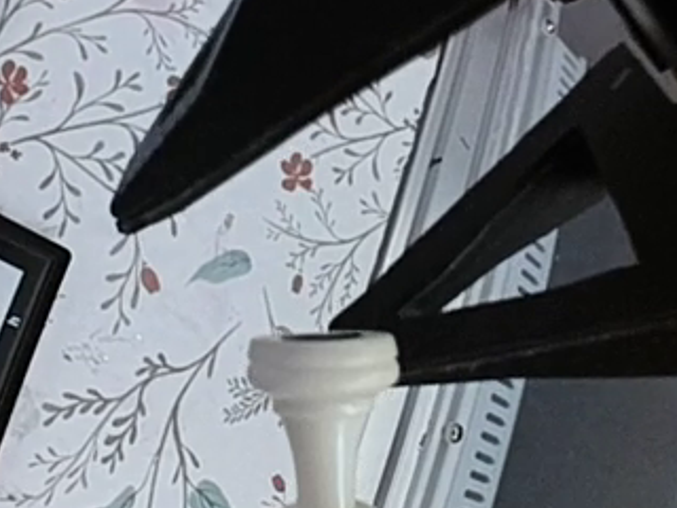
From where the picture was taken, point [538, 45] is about 17.8 inches away.
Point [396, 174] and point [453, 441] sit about 5.5 inches from each other.
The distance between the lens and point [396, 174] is 14.1 inches.
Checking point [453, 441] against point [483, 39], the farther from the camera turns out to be point [483, 39].
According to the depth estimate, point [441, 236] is 5.1 inches from the camera.
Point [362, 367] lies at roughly 3.5 inches from the camera.
